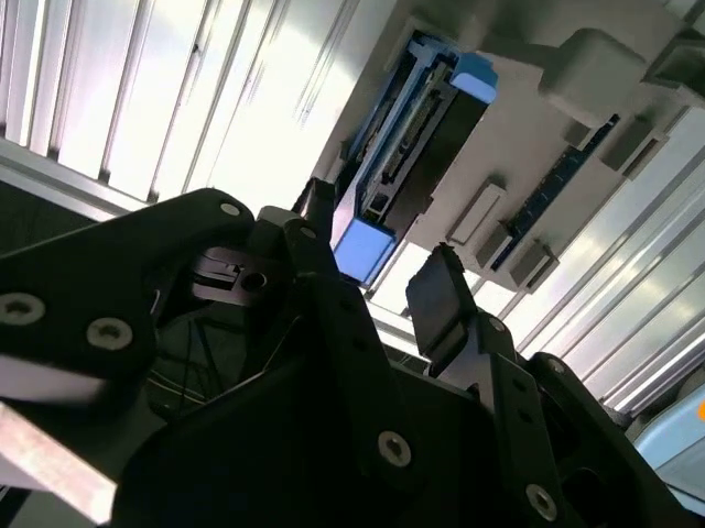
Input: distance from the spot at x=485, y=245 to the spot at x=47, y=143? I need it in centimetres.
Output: About 35.2 cm, straight-line.
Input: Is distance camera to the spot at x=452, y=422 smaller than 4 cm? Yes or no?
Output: No
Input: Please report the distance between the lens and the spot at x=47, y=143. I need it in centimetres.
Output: Depth: 33.4 cm.
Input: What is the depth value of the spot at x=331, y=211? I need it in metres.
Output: 0.133 m, roughly.
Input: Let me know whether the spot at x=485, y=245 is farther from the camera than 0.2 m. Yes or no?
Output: Yes
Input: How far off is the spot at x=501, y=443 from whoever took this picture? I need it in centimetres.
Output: It's 7.5 cm away.
